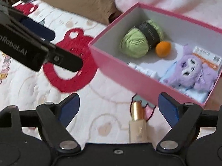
is the small orange ball at x=162, y=48 over 3 cm wide

Yes

depth of the green yarn ball at x=138, y=42
Roughly is fine.

43 cm

